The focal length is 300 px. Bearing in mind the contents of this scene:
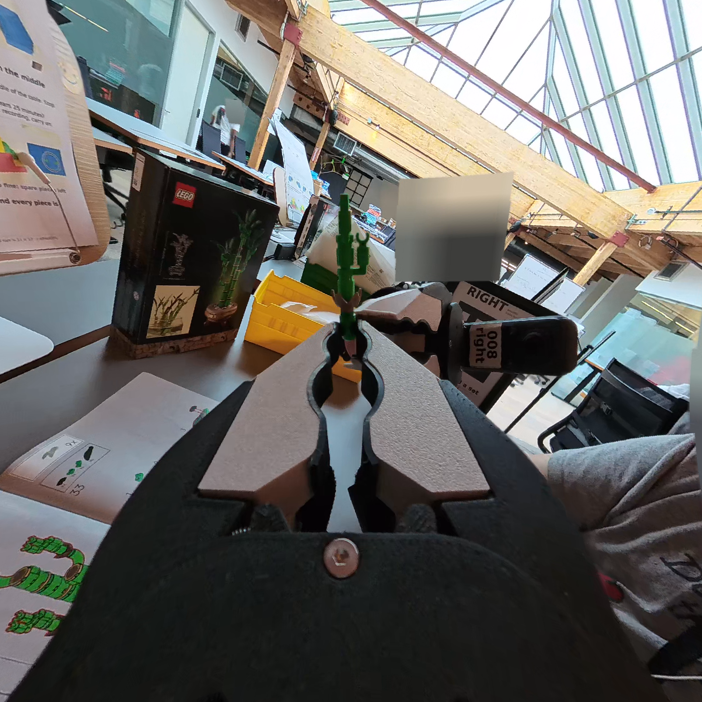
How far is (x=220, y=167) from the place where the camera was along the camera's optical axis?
279.1cm

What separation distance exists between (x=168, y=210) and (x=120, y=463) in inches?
11.12

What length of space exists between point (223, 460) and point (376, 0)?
7.447m

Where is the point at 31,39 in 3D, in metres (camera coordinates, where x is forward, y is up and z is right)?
(0.263, 0.276, -0.284)

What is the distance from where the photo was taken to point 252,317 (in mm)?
572

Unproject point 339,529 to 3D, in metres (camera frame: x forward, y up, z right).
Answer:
(0.356, -0.215, -0.015)

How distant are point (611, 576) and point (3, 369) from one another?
0.671 m

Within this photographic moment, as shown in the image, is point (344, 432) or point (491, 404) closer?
point (344, 432)

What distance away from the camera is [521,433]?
2.859 metres

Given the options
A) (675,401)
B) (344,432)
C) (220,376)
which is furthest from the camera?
(675,401)

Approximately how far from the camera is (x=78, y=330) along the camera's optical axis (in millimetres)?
421

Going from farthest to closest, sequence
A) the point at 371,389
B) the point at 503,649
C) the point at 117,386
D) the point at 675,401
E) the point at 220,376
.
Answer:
the point at 675,401 > the point at 220,376 > the point at 117,386 > the point at 371,389 > the point at 503,649

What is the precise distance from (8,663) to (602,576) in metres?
0.483

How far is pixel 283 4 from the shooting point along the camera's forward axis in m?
4.947

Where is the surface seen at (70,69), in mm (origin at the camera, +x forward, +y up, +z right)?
(303, 287, -287)

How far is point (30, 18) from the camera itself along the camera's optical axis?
0.852 feet

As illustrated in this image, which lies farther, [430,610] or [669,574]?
[669,574]

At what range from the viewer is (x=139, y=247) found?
366 mm

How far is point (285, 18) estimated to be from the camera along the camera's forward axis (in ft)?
16.403

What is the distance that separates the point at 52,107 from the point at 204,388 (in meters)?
0.339

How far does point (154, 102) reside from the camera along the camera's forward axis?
4776mm

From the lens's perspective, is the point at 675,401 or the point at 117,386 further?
the point at 675,401

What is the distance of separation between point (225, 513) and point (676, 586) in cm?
39.3
